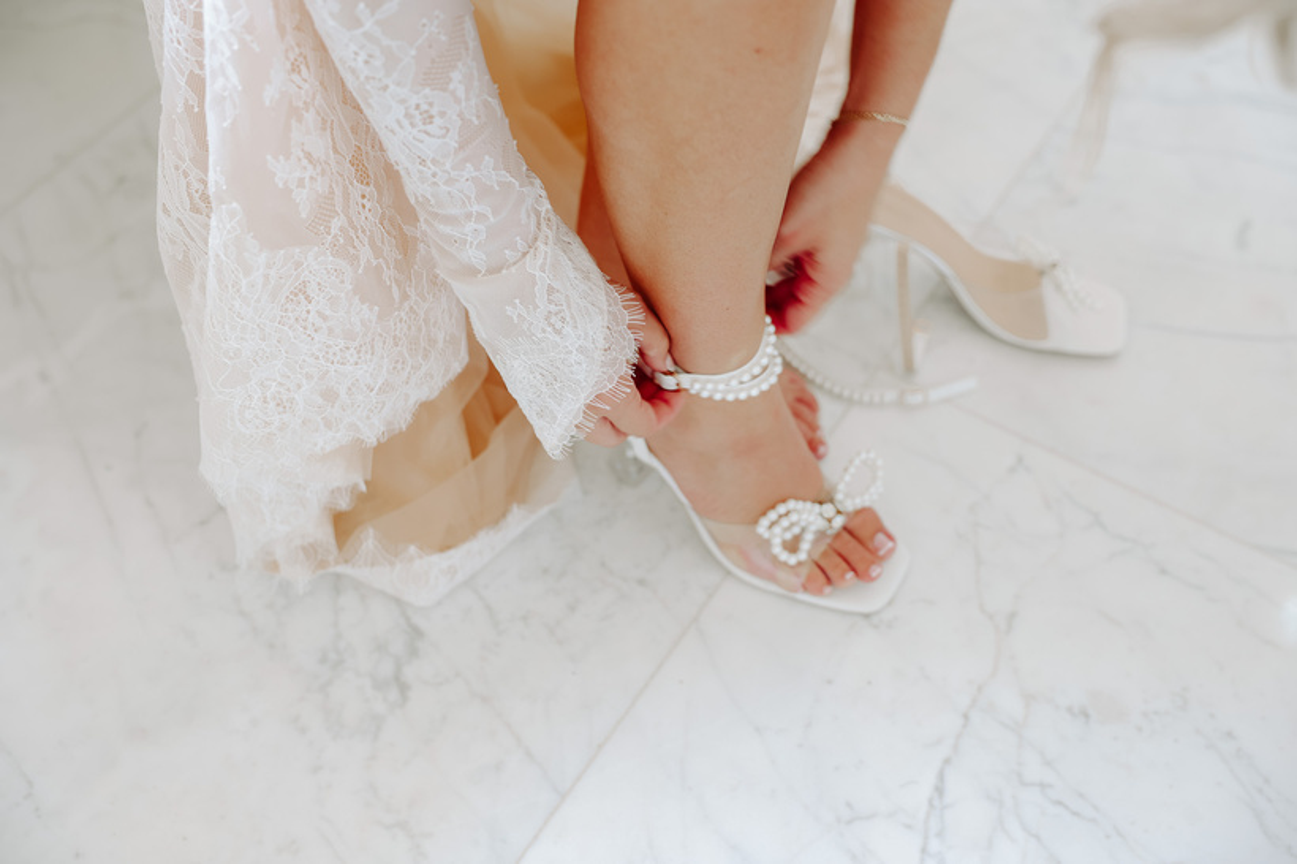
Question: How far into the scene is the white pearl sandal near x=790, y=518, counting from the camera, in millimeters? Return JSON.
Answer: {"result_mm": 716}

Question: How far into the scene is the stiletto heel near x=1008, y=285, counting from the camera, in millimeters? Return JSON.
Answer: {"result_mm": 826}

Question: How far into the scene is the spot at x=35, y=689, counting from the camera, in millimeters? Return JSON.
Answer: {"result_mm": 715}

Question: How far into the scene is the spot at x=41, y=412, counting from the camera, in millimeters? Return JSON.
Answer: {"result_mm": 815}

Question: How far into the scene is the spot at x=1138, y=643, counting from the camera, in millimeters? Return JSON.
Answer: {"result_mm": 713}

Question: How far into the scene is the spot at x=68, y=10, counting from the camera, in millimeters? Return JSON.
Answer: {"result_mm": 1022}

